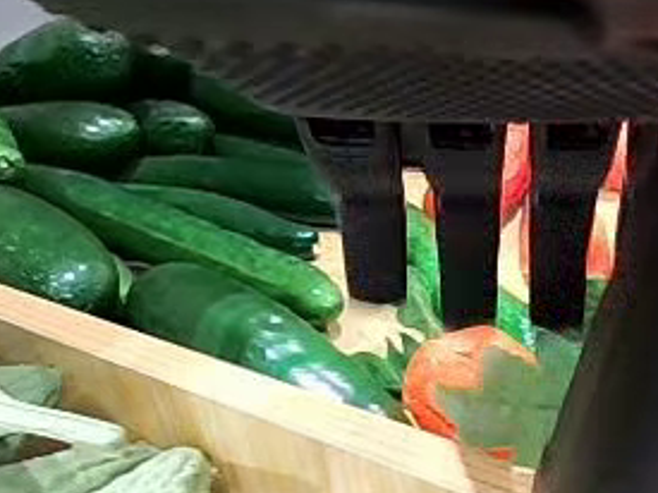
Find the distance between point (386, 99) and the camera.
(A) 0.08 m
(B) 0.16 m

A

Work out how far point (625, 223) is from the camera's viewpoint.
(A) 0.23 m
(B) 0.15 m
(C) 0.07 m
(D) 0.10 m

C

Point (549, 467) is how far from point (202, 403)?
(A) 0.54 m
(B) 0.17 m
(C) 0.31 m

B

For this image, is the camera closer to point (242, 329) or not, when compared with point (202, 403)?
(A) Yes
(B) No

B

Distance of point (372, 92) from the lens?
(A) 0.08 m
(B) 0.17 m

A

Which one is farther, camera-wise: point (46, 281) or point (549, 467)?
(A) point (46, 281)
(B) point (549, 467)

A

how far is point (625, 223) from point (46, 281) in real life
(A) 1.55 m
(B) 0.71 m
(C) 0.32 m

C

